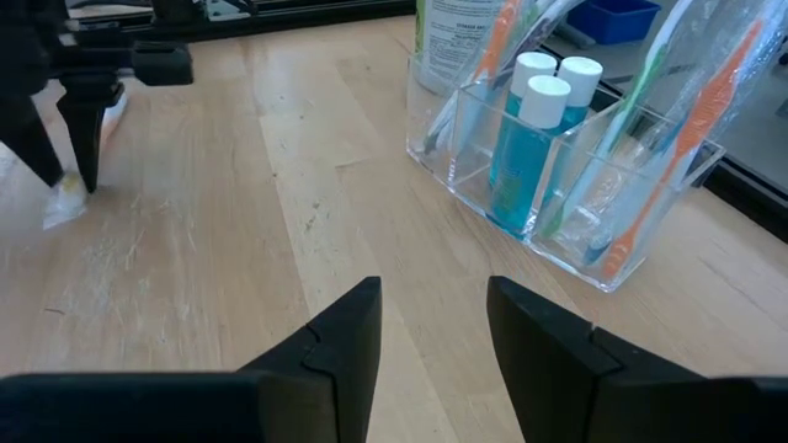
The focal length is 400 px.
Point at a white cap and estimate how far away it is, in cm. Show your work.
Position in the image: (581, 69)
Opposite edges: (558, 74), (595, 88)
Span in the image = √((595 - 558)² + (88 - 74)²) = 40 px
Physical span ≈ 2.2 cm
Distance = focal length · physical span / span in the image = 400 · 2.2 / 40 = 22.0 cm
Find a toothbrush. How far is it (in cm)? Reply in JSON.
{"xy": [715, 97], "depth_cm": 17.9}
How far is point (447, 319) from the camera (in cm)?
21.9
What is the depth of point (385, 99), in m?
0.392
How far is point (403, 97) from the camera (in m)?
0.395
